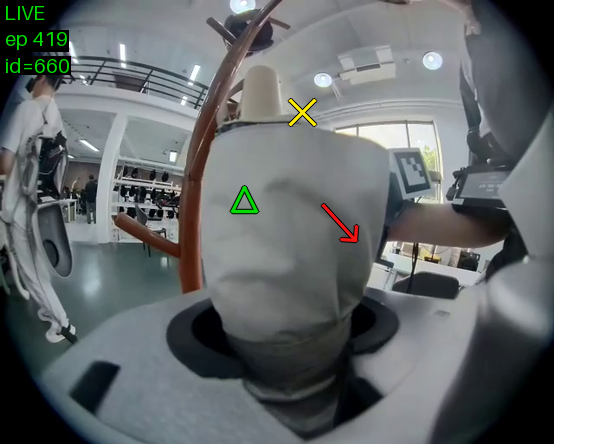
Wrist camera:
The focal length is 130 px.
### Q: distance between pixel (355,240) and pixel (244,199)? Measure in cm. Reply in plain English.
The segment joining pixel (355,240) and pixel (244,199) has a length of 5.2cm.

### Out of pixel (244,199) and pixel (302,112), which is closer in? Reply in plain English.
Looking at pixel (244,199) and pixel (302,112), what sits nearer the lens is pixel (244,199).

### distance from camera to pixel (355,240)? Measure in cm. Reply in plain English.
From the lens, pixel (355,240) is about 5.5cm away.

